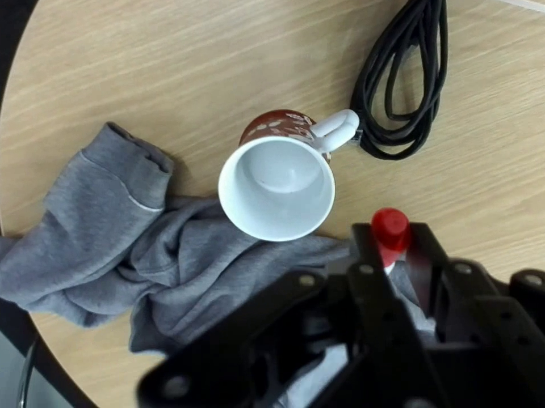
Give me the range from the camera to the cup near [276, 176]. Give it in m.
0.414 m

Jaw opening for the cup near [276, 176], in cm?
8.3 cm

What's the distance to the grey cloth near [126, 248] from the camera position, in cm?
41.3 cm

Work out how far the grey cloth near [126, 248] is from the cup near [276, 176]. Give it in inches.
6.5 in

